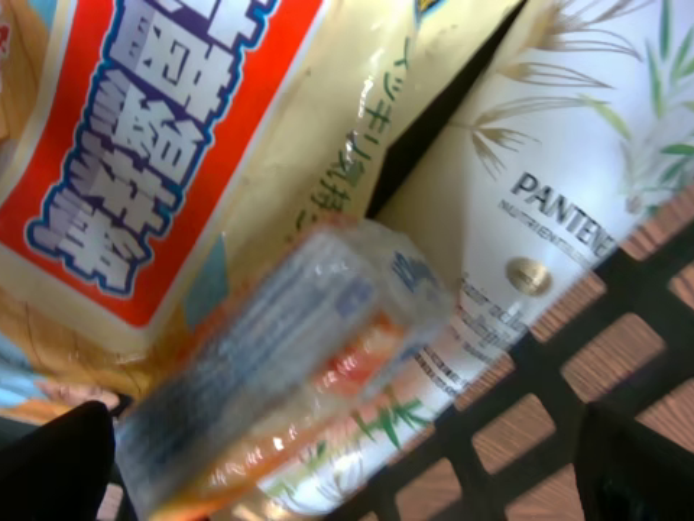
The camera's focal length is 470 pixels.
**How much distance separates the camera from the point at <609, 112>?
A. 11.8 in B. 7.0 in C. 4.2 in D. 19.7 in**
C. 4.2 in

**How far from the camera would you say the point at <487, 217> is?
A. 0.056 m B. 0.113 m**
B. 0.113 m

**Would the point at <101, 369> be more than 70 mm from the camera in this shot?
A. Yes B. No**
A. Yes

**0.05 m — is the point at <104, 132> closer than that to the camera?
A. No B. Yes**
A. No

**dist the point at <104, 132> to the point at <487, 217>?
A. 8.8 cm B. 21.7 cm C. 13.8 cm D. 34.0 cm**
A. 8.8 cm

